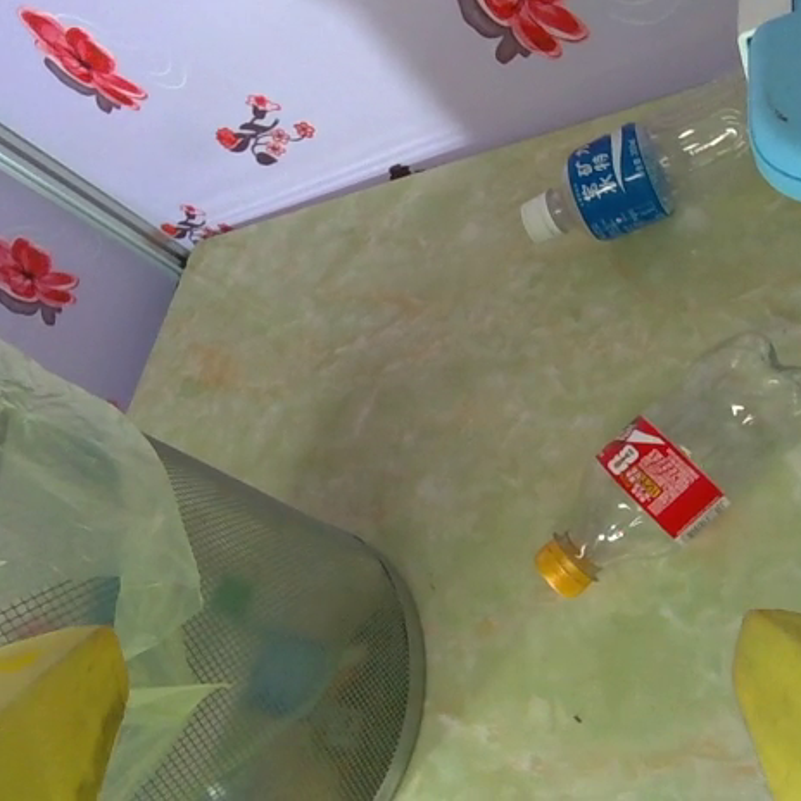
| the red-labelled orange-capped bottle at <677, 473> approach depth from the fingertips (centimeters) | 20 |
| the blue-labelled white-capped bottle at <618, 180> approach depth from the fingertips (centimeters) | 36 |
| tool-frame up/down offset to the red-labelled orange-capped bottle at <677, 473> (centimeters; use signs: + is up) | -10 |
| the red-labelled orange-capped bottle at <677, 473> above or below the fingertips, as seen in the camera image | above |
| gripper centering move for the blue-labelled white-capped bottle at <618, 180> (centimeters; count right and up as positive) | [12, 2] |
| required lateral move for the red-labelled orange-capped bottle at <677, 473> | right |
